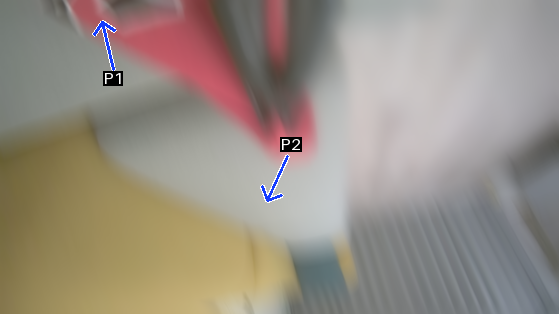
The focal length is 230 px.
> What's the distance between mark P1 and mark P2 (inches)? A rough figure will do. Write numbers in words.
Twenty-eight inches.
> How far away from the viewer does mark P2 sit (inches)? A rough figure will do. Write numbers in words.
Thirty inches.
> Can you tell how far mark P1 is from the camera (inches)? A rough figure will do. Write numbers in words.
Four inches.
